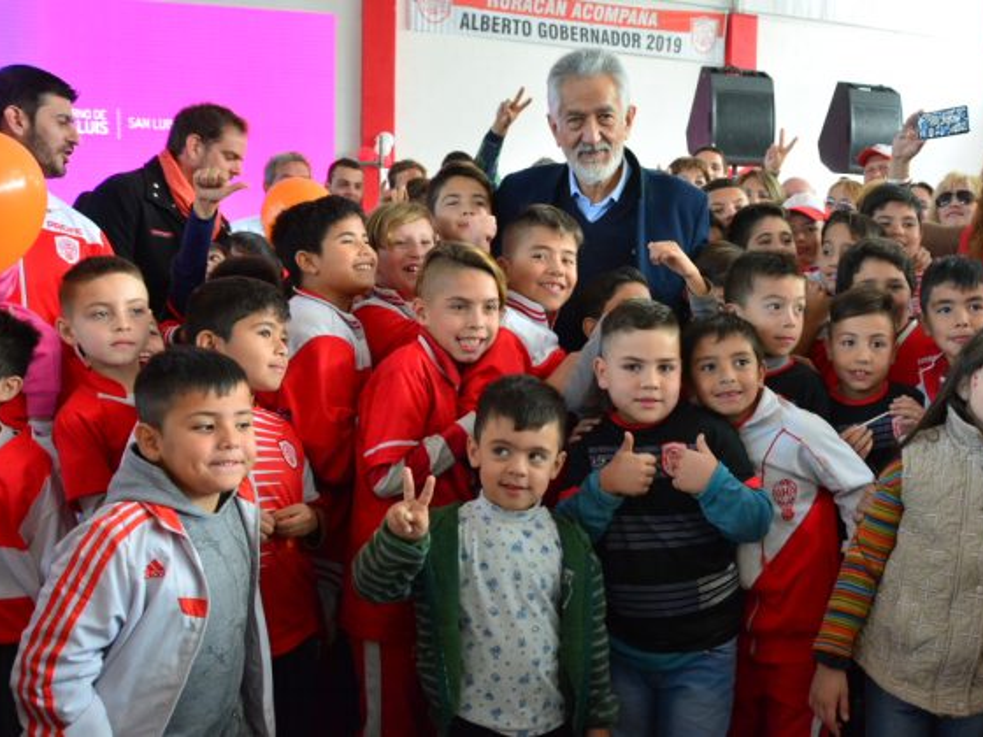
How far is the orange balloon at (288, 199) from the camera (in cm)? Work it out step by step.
Opposite edges: (262, 230), (323, 185)
Physical size: about 29.7 cm
Size in pixels = sqrt((323 - 262)^2 + (230 - 185)^2) = 76 px
Focal length: about 950 px
Depth = focal length * physical size / size in pixels = 950 * 29.7 / 76 = 371.2 cm
